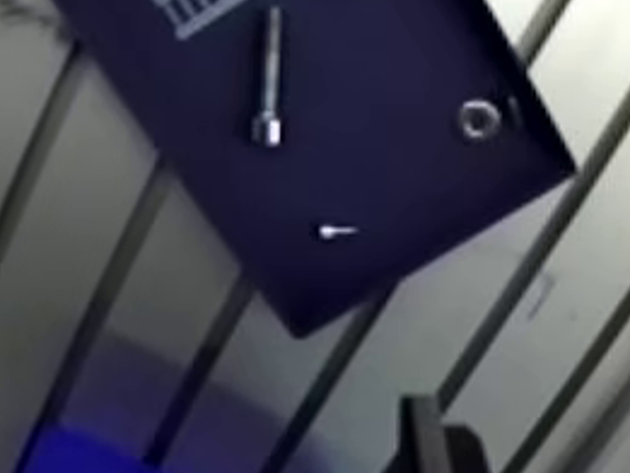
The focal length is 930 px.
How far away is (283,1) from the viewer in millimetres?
334

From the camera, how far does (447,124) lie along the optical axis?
1.155 feet

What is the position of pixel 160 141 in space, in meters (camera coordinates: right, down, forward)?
(-0.055, -0.034, 0.328)

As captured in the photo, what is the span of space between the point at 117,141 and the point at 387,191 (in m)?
0.107

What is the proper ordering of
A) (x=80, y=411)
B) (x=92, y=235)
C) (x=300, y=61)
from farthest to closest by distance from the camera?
(x=80, y=411) → (x=92, y=235) → (x=300, y=61)

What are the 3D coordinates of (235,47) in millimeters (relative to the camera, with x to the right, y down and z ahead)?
(-30, -71, 339)

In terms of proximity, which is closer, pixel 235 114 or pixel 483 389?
pixel 235 114

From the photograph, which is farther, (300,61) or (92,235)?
(92,235)

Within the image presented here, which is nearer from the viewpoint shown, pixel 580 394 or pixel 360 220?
pixel 360 220

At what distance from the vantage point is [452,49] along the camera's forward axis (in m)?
0.342

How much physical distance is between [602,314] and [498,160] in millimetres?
88

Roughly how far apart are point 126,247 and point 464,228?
137mm

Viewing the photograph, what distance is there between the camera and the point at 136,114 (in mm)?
324

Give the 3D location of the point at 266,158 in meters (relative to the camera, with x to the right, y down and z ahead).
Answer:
(-0.018, -0.030, 0.354)

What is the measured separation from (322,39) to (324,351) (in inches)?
5.14

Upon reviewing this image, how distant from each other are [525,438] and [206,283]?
6.45 inches

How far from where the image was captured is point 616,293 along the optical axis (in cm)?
38.4

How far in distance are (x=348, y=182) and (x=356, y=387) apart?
3.66 inches

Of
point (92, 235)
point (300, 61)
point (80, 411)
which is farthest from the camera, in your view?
point (80, 411)

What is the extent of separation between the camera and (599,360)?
1.302 ft

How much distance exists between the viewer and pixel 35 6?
1.103ft

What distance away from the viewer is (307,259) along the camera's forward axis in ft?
1.199

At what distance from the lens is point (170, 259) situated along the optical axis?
14.64 inches
